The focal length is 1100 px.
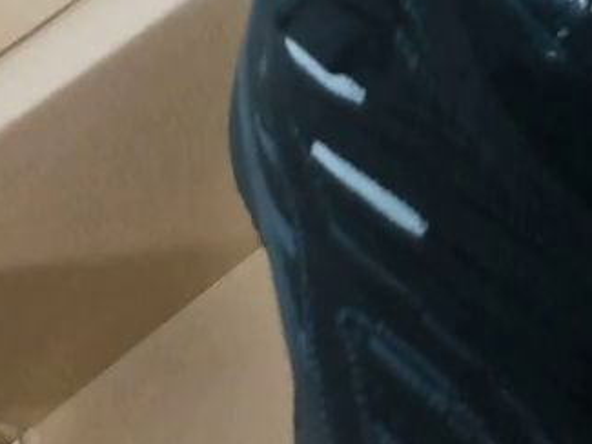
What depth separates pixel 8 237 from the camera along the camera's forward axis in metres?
0.40

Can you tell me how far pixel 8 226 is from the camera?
400 mm

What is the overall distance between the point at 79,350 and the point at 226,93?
0.392ft

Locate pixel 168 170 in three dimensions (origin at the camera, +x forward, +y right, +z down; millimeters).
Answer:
(424, -48, -20)

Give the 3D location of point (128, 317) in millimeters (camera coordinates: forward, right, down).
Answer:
(455, -67, 38)

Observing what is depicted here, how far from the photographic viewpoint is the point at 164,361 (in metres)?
0.46

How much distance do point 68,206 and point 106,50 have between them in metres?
0.06

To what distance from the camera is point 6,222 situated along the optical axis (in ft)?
1.31

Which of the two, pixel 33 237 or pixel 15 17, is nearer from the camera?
pixel 33 237

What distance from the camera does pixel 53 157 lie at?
393mm

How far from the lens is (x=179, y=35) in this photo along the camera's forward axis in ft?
1.29

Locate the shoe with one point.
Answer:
[436,272]

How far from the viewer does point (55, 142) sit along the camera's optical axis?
15.38 inches

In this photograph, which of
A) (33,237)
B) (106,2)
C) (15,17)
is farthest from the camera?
(15,17)

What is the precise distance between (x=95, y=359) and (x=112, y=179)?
86mm

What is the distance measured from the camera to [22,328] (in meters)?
0.43

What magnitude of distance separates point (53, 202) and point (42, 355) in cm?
7.0

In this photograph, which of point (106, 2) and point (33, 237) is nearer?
point (33, 237)
